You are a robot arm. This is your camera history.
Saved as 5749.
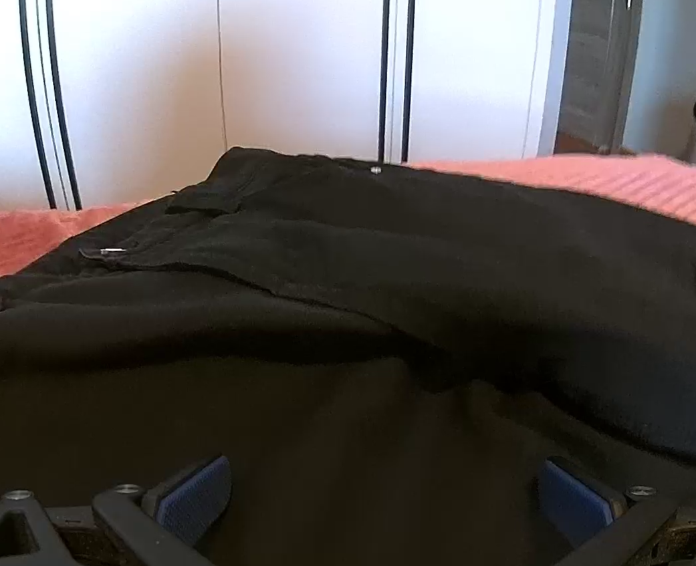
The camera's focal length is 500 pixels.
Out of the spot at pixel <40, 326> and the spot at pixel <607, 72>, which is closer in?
spot at pixel <40, 326>
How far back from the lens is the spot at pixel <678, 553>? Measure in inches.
2.8
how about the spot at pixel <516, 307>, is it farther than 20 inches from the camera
No
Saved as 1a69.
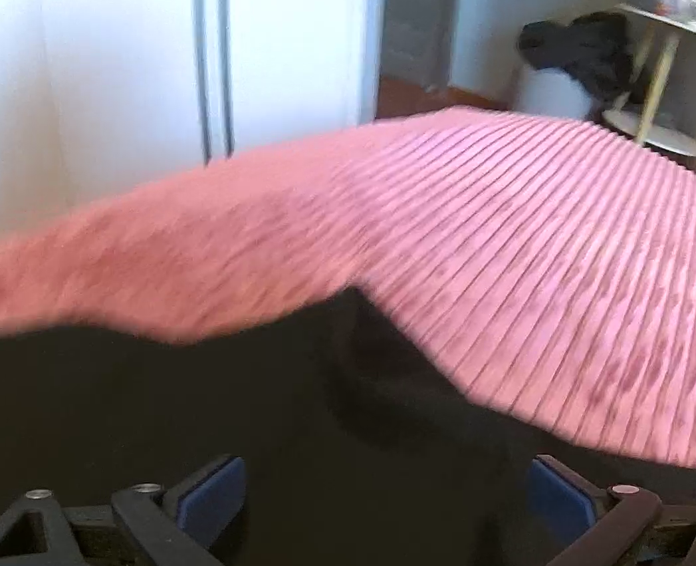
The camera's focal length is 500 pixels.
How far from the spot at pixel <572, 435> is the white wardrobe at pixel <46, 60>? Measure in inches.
44.5
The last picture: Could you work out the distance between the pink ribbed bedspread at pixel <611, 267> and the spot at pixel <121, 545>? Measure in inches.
14.5
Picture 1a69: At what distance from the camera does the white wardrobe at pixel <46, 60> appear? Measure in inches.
32.8
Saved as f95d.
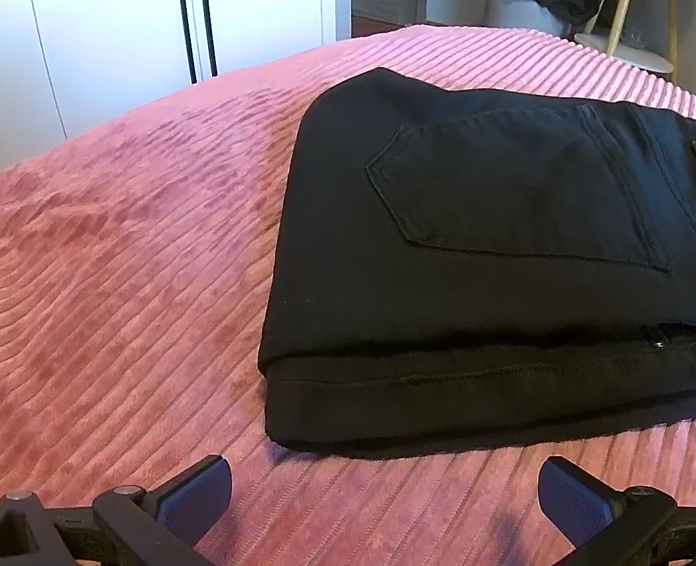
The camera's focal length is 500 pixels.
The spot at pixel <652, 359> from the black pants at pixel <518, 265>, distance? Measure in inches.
3.1
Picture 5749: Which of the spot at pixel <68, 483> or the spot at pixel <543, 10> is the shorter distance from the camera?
spot at pixel <68, 483>
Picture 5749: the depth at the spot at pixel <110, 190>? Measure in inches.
39.5
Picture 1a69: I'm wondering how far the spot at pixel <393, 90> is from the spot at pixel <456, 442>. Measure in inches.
108.6
